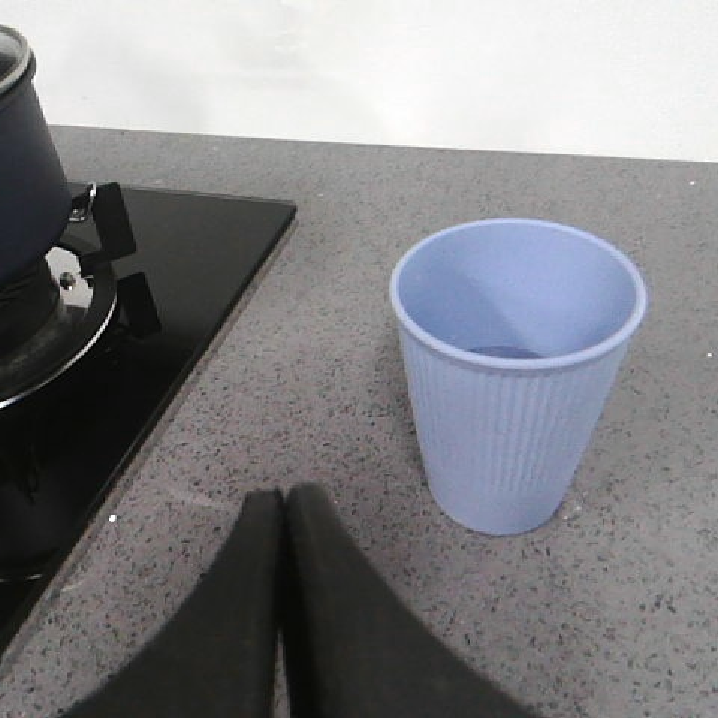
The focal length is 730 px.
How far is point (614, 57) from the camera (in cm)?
47.6
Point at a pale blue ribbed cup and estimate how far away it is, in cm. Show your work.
Location: (521, 313)
Opposite edges: (432, 491), (549, 223)
Apparent size = √((549 − 432)² + (491 − 223)²) = 292 px
True size ≈ 11.6 cm
Distance = focal length × true size ÷ apparent size = 730 × 11.6 ÷ 292 = 29.0 cm
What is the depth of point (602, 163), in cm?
50.3
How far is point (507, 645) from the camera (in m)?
0.265
